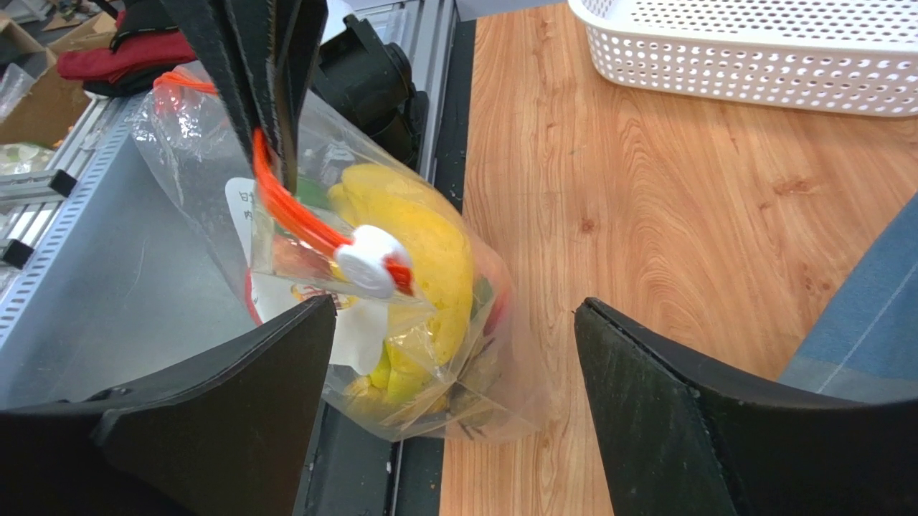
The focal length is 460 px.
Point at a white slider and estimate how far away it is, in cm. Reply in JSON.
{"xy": [361, 256], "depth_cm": 12.0}
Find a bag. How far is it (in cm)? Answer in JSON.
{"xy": [438, 375], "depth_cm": 19.6}
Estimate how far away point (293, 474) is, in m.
0.115
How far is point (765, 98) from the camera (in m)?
0.411
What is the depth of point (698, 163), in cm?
41.4
